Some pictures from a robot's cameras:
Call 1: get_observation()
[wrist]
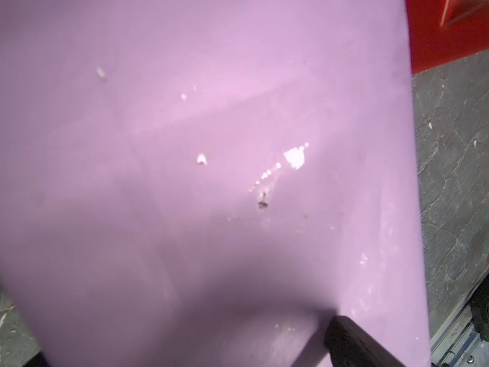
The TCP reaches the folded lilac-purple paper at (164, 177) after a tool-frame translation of 0.9 cm to the left, 6.8 cm up and 1.4 cm back.
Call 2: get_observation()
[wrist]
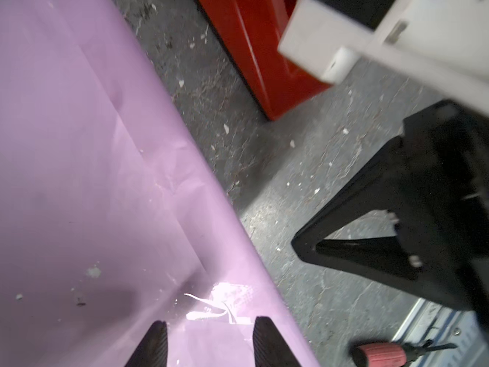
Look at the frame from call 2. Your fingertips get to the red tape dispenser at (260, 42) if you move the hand 3.3 cm to the right, 9.8 cm up and 11.8 cm forward.
